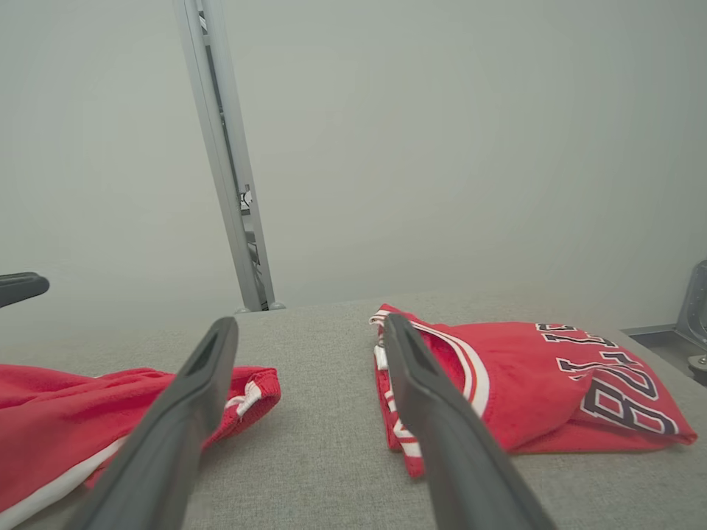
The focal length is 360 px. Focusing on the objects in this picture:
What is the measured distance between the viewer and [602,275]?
32.46 inches

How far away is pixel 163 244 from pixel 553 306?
0.659 meters

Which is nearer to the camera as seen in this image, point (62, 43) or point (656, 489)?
point (656, 489)

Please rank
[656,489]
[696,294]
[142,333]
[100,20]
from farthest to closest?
[696,294] > [100,20] > [142,333] > [656,489]

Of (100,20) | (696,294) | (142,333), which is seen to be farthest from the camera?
(696,294)

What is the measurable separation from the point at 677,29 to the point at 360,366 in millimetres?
802

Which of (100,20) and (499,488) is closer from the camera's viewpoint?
(499,488)

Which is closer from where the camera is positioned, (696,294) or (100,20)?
(100,20)

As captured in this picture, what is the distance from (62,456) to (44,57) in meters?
0.677

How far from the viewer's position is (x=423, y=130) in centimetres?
68.1

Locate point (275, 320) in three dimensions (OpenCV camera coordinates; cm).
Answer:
(-9.8, 7.0, 45.0)

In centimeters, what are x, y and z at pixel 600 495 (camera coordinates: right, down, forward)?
(14.3, 13.4, 22.4)

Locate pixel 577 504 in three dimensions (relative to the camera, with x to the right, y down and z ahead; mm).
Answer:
(127, 137, 220)

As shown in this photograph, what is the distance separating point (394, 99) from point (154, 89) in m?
0.421

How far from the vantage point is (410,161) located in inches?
27.49

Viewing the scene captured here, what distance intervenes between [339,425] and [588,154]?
27.89 inches

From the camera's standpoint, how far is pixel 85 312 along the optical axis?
71.8 centimetres

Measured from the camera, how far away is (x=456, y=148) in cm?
69.8

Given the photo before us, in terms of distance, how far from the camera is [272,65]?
0.614m

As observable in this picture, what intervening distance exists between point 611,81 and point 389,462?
758 millimetres

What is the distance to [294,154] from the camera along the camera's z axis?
0.672 metres

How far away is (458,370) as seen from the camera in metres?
0.300

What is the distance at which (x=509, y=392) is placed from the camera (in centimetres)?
26.3
